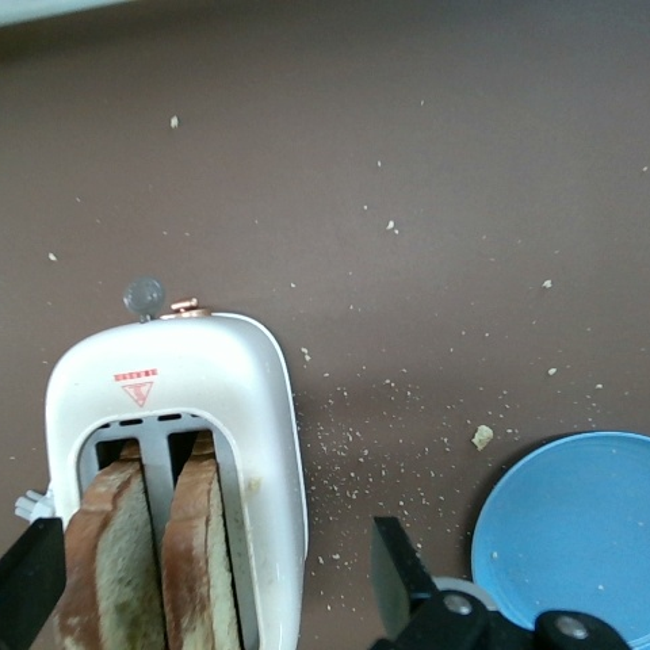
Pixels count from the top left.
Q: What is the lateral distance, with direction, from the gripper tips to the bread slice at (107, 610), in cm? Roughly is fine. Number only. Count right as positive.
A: -5
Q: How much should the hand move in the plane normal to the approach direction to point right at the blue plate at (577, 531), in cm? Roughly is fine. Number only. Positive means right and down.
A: [26, 12]
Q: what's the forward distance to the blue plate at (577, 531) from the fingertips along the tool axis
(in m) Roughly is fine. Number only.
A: 0.23
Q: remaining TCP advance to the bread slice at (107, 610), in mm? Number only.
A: 57
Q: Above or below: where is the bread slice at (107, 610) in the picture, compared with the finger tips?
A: below
